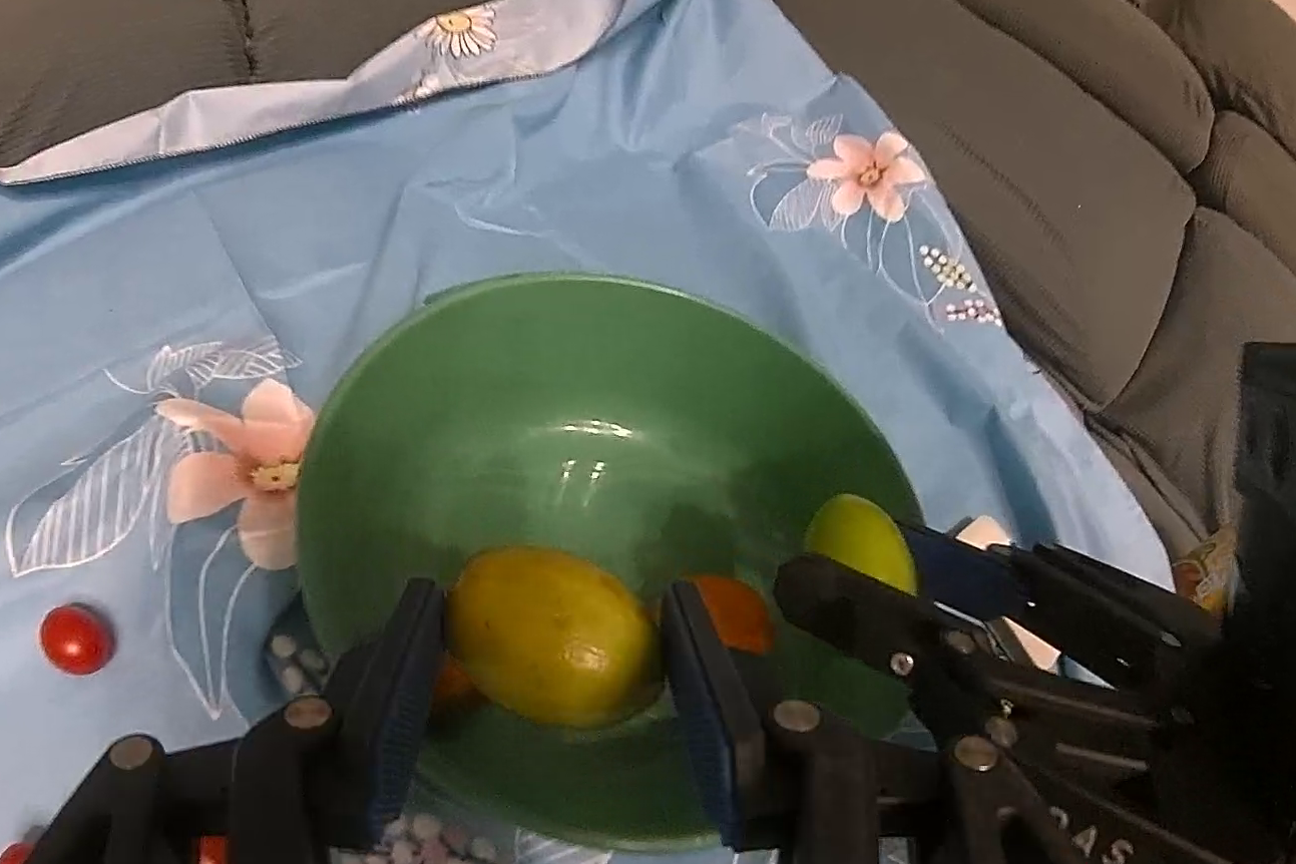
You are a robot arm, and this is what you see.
Suppose a sheet of paper hides the photo's left half. Would most of the bowl @ column 399, row 430 be hidden? Yes.
Trimming one side off the image so that the bowl @ column 399, row 430 stays in, which side goes, the left or right? Right.
